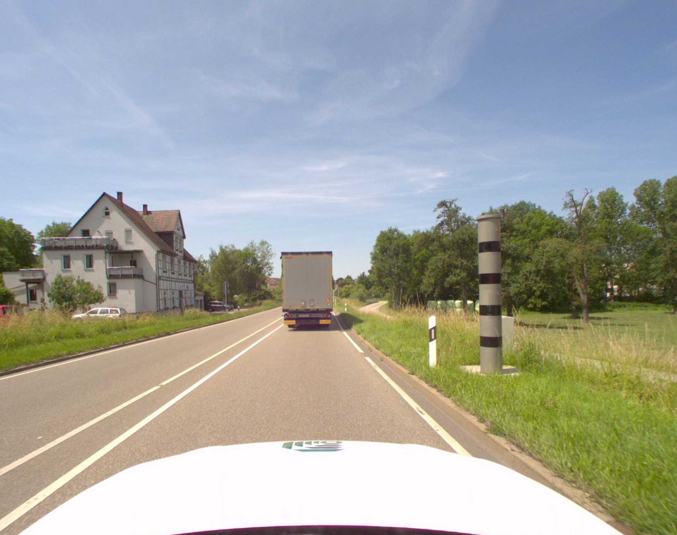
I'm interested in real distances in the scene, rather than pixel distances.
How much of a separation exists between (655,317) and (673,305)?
2201cm

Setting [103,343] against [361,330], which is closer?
[103,343]

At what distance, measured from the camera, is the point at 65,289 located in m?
29.4

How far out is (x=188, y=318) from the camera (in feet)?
82.4

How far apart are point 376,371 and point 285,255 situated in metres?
11.1

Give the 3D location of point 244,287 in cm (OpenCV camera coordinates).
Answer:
(-2065, 443, 7774)

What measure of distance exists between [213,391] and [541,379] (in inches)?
199

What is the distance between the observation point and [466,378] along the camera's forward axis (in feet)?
19.7

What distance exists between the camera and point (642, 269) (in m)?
67.8

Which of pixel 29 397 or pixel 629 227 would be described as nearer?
pixel 29 397

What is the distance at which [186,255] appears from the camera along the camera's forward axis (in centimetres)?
5275

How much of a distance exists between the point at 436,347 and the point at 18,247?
97.5 m

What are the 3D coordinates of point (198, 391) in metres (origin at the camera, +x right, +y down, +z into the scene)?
(-2.43, 2.10, 6.02)

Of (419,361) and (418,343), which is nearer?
(419,361)

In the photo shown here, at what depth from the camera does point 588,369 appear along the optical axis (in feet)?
20.4

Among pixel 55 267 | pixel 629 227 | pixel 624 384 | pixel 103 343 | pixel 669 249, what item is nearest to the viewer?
pixel 624 384

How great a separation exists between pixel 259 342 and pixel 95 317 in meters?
7.49

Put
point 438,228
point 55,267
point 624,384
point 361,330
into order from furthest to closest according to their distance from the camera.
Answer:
point 438,228
point 55,267
point 361,330
point 624,384

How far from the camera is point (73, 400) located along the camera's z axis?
5358mm

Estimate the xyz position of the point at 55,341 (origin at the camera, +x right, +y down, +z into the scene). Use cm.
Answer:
(-964, 246, 1155)

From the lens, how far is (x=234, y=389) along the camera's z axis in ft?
20.5

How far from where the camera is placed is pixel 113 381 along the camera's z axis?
6745 mm

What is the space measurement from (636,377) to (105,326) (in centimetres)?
1693
